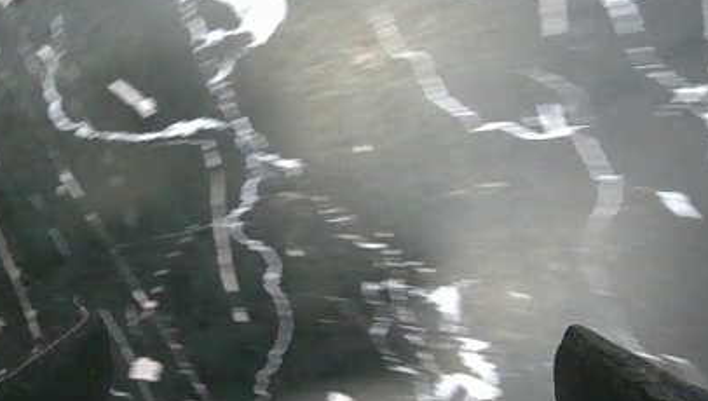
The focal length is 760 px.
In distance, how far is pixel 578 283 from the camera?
0.646 ft

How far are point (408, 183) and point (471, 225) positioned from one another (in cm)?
2.0

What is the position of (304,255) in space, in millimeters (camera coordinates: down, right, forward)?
(14, -12, 184)

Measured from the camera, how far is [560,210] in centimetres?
19.4

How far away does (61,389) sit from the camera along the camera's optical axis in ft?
0.40

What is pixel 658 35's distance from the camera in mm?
194

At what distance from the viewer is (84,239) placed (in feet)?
0.57

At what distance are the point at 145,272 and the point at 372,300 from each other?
0.182ft

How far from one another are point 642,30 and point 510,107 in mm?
39

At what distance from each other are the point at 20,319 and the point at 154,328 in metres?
0.03

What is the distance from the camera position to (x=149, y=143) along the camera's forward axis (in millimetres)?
175

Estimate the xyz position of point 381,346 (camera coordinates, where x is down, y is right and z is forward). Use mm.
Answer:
(37, 7, 189)

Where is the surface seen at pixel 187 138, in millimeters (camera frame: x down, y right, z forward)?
(-14, -39, 177)

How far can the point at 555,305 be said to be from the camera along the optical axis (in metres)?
0.20

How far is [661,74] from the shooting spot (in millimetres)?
195

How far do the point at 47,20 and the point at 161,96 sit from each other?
29 millimetres

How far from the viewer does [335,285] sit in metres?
0.19

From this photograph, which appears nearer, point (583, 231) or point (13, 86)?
point (13, 86)

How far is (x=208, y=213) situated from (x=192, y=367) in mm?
38

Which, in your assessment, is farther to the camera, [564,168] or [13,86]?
[564,168]

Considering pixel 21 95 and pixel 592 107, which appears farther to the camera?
pixel 592 107
